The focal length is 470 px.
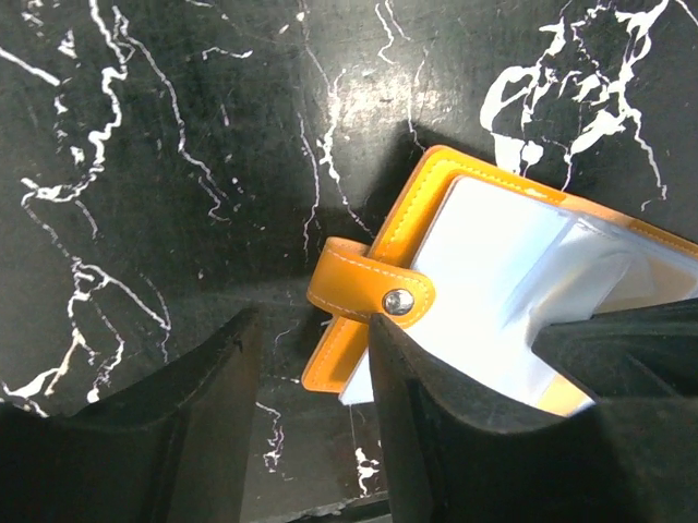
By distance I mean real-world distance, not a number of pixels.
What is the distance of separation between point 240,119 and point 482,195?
0.263ft

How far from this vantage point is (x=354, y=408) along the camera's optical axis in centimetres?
21.6

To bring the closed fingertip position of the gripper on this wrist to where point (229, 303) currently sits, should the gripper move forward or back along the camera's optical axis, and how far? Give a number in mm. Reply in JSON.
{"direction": "forward", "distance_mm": 22}

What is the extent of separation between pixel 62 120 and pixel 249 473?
179 mm

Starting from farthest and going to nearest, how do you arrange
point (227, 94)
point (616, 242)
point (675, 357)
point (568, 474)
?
point (616, 242) > point (675, 357) > point (227, 94) > point (568, 474)

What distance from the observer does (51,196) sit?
0.447 ft

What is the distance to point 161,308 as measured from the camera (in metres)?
0.166

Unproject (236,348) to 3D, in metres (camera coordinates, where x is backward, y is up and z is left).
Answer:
(-0.107, -0.020, 0.026)

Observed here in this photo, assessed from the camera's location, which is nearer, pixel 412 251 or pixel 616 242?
pixel 412 251

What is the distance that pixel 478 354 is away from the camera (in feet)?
0.653

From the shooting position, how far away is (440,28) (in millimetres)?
135

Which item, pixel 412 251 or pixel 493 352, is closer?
pixel 412 251

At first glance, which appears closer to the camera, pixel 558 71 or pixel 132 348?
pixel 558 71

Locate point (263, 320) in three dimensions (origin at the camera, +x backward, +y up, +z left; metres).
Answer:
(-0.178, -0.023, 0.033)

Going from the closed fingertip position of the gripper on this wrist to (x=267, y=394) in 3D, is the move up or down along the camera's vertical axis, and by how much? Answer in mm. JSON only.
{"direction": "down", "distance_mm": 38}

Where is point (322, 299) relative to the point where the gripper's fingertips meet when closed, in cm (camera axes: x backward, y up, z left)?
(-0.6, 0.7, -0.3)

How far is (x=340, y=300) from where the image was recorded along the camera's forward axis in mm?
155

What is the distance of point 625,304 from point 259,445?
6.61 inches

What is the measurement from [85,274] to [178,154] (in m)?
0.054

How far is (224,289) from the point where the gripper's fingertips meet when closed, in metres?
0.039

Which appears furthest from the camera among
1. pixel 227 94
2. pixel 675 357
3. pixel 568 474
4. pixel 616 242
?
pixel 616 242

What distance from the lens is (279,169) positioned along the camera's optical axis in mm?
147

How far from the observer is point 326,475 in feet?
0.790

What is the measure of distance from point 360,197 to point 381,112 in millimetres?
28

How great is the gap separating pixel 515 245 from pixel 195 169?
0.372 ft

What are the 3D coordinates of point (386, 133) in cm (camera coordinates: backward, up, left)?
(-14.9, 4.0, -1.2)

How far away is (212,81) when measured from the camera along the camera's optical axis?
0.129 m
